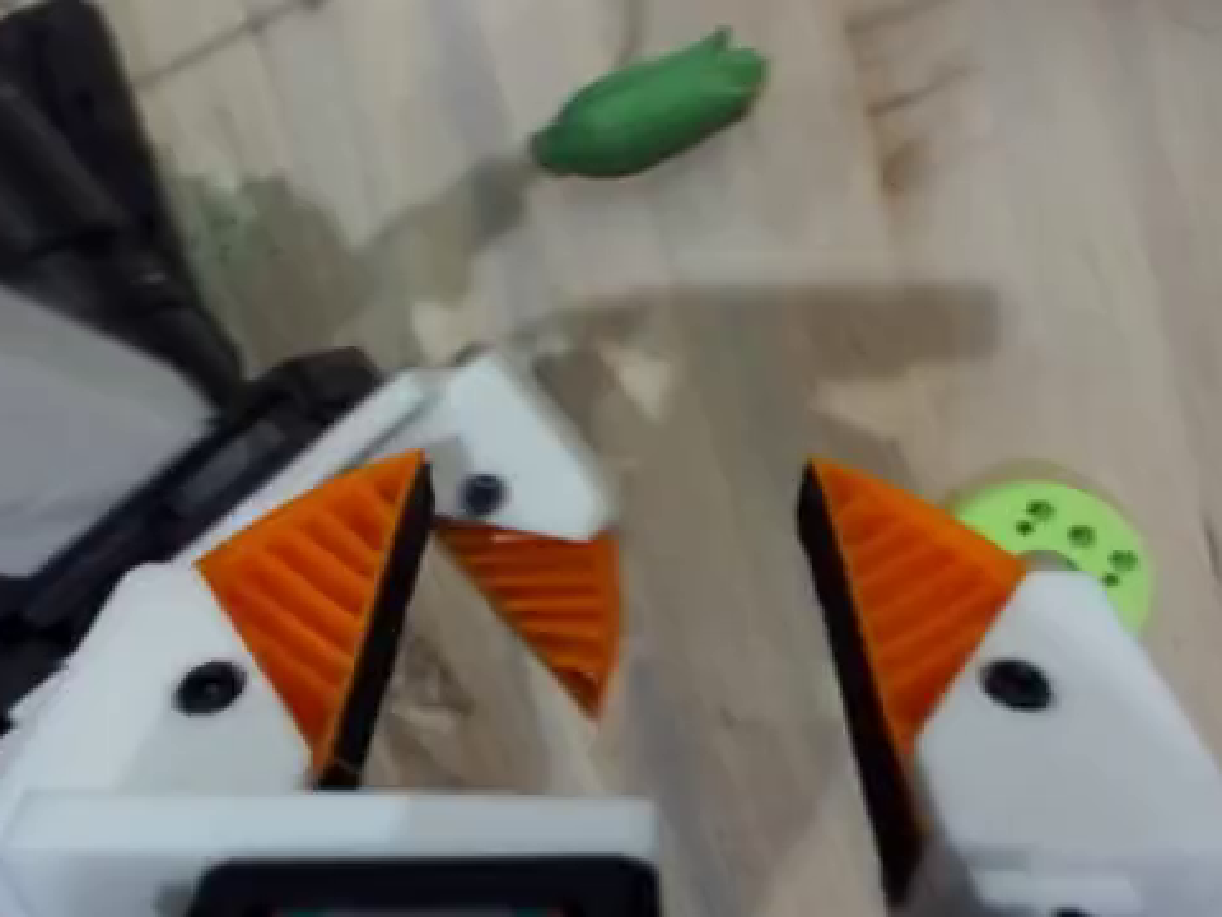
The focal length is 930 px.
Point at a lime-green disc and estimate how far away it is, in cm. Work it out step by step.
Position in the image: (1062, 536)
Edges: (994, 485), (1152, 588)
Size in the image = √((1152 − 994)² + (588 − 485)²) = 189 px
Real size ≈ 7.2 cm
Distance = focal length × real size / size in the image = 930 × 7.2 / 189 = 35.4 cm
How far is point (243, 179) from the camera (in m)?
0.398
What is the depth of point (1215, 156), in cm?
35.6
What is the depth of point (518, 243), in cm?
39.0
